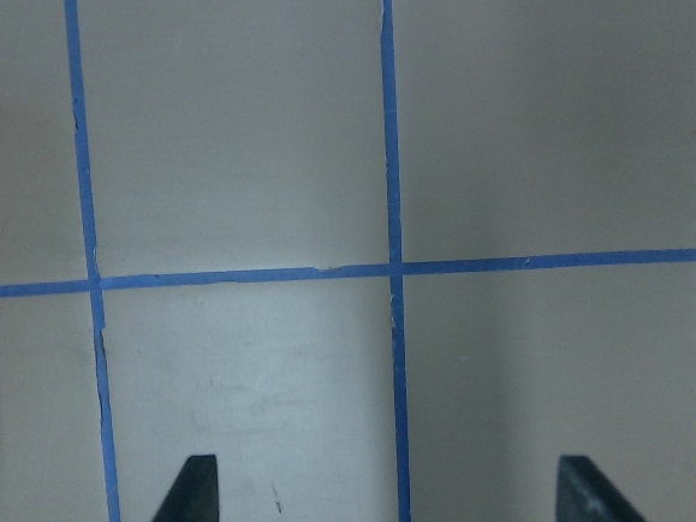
> Estimate the camera's range to the spot at pixel <46, 27>. [inches] Roughly is fine.
17 in.
> Estimate the camera's range to the spot at pixel <183, 247>. [inches] Roughly is fine.
17 in.
> Estimate the camera's range to the spot at pixel <95, 150>. [inches] Roughly is fine.
17 in.
> Estimate the camera's range to the spot at pixel <480, 214>. [inches] Roughly is fine.
17 in.
> Estimate the camera's range to the spot at pixel <70, 231>. [inches] Roughly is fine.
17 in.
> Estimate the camera's range to the spot at pixel <685, 428>. [inches] Roughly is fine.
17 in.
> Estimate, in the real 3D scene, the distance from the spot at pixel <70, 231> to the spot at pixel <239, 480>. [inches] Roughly is fine.
10 in.
> If I'm looking through this camera, how far away is the spot at pixel <239, 480>? [inches] Roughly is fine.
18 in.
